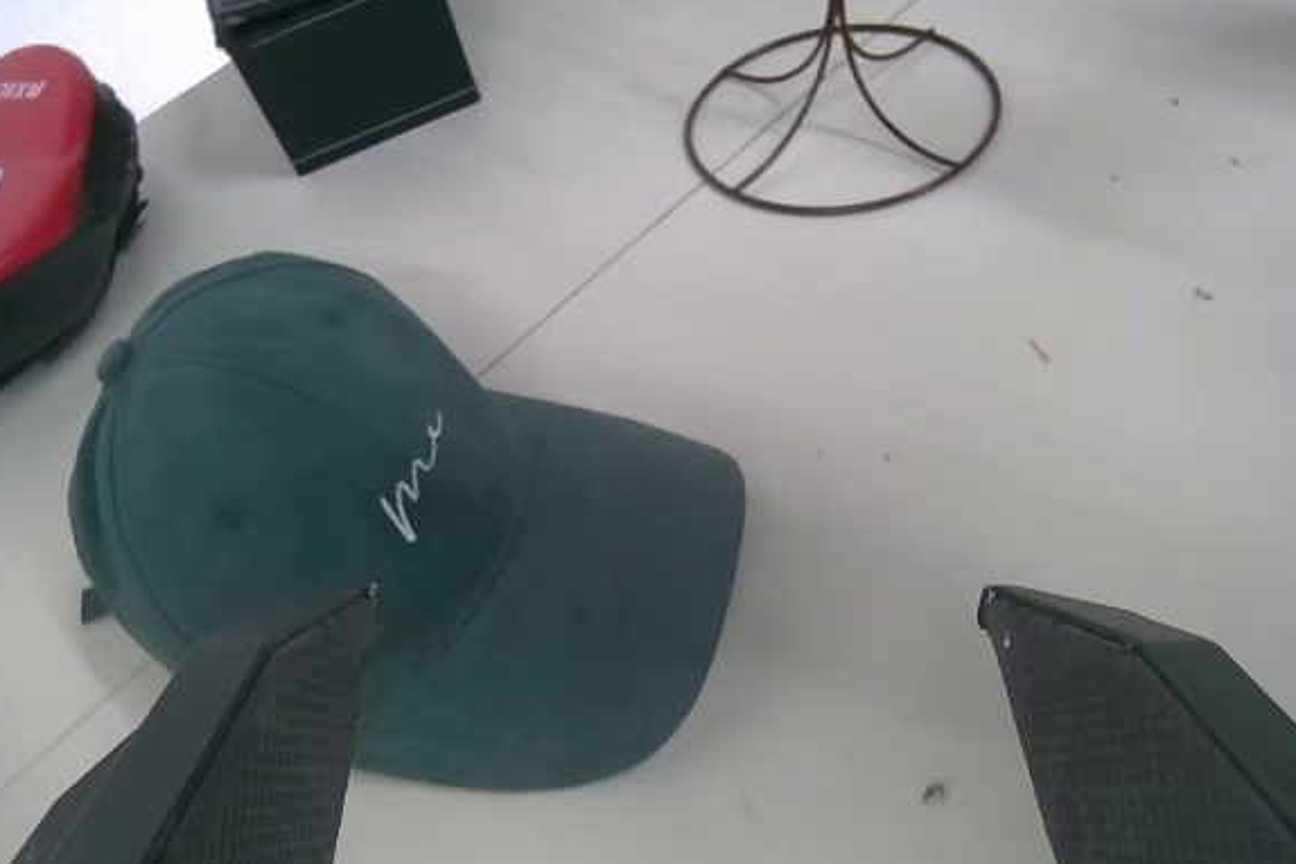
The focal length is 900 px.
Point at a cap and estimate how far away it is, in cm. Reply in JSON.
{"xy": [355, 513], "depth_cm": 27.5}
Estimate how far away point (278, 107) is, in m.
0.503
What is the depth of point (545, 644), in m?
0.295
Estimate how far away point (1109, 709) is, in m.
0.080
